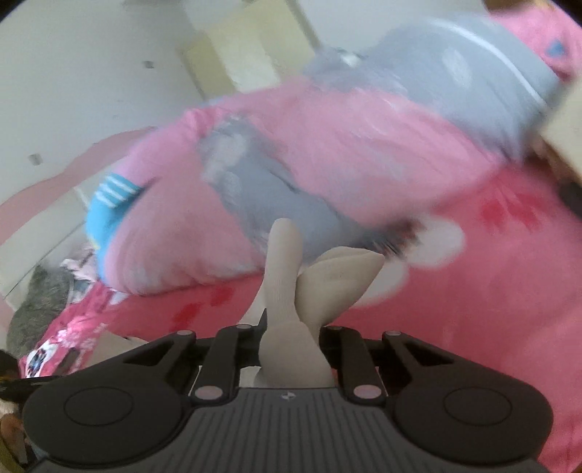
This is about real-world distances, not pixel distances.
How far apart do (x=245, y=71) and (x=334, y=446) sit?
91.03 inches

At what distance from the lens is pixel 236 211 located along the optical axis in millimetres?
400

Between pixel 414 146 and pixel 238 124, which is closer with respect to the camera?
pixel 414 146

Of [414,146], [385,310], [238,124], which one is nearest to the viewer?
[385,310]

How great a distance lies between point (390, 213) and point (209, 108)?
1.764ft

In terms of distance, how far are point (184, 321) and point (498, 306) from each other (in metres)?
0.41

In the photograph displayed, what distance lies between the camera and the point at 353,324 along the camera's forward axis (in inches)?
9.86

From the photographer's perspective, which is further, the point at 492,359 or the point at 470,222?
the point at 470,222

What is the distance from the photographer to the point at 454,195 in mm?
320

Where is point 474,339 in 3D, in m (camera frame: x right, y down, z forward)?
(0.147, 0.069, 0.169)

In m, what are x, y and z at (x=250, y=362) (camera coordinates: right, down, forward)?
(-0.013, 0.039, 0.090)

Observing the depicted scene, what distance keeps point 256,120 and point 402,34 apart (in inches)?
12.85

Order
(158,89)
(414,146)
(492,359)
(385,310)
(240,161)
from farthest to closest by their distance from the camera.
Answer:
1. (158,89)
2. (240,161)
3. (414,146)
4. (385,310)
5. (492,359)

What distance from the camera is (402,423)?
0.04 m

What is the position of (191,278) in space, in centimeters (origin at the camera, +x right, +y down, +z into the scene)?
(-16.8, 4.8, 45.5)

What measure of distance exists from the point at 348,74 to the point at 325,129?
0.13 meters

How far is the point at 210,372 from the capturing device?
65mm

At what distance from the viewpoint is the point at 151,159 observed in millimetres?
546

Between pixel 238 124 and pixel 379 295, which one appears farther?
pixel 238 124

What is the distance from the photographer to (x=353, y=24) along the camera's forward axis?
1.65 meters

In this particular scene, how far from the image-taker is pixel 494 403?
0.138 ft

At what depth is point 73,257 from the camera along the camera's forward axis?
0.84 metres

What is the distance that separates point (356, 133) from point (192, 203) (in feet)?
0.94
